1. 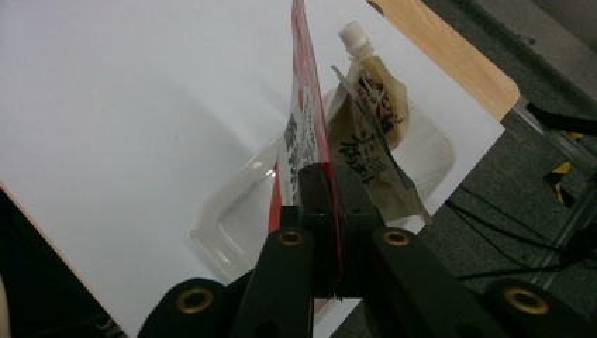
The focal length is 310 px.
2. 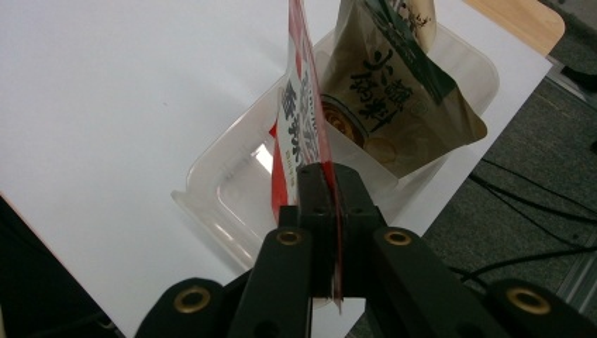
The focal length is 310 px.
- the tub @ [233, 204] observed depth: 28.9 cm
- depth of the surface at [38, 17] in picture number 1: 38.0 cm
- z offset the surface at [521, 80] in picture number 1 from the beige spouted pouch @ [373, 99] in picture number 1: 92.4 cm
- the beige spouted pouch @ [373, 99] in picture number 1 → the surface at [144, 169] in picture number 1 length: 26.1 cm
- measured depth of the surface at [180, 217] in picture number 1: 33.7 cm
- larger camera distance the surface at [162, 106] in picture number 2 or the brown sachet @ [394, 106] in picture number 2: the surface at [162, 106] in picture number 2
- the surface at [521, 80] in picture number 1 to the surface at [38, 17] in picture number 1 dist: 147.7 cm
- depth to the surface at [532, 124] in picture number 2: 105.6 cm
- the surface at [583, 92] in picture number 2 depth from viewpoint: 105.6 cm
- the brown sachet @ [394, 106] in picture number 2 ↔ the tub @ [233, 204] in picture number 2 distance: 16.8 cm
